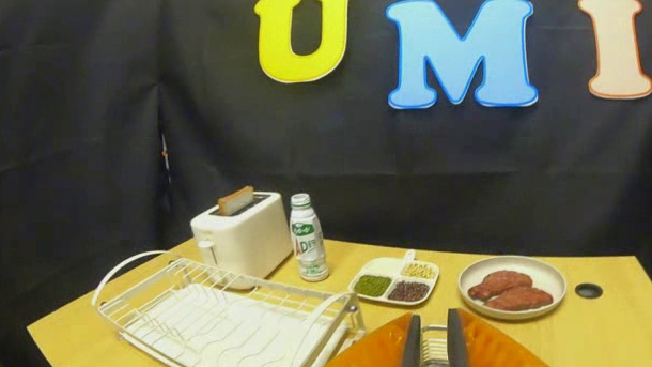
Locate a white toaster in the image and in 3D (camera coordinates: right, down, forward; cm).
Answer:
(241,232), at (-16.6, 10.4, 65.2)

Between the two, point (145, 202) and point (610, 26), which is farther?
point (145, 202)

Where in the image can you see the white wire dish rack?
(227, 323)

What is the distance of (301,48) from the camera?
0.844 metres

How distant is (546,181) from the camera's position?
673 millimetres

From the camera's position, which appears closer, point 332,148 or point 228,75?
point 332,148

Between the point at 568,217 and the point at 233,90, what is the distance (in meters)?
0.970

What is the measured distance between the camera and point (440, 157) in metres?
0.770

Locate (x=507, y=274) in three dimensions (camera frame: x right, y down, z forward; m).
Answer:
(0.326, 0.201, 0.569)

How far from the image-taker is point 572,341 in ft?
1.219

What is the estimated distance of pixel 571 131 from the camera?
61.9cm

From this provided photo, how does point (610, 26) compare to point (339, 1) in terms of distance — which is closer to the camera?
point (610, 26)

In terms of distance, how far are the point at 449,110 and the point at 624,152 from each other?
0.430 meters

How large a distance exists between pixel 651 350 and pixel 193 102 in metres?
1.275

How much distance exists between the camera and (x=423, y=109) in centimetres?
75.6

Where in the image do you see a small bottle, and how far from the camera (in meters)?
[307,238], 0.668 meters

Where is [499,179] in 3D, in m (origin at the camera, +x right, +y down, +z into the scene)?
(0.390, -0.010, 0.722)

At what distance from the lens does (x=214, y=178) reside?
1.077 m

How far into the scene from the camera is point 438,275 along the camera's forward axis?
634mm

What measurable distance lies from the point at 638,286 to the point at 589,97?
1.576 ft
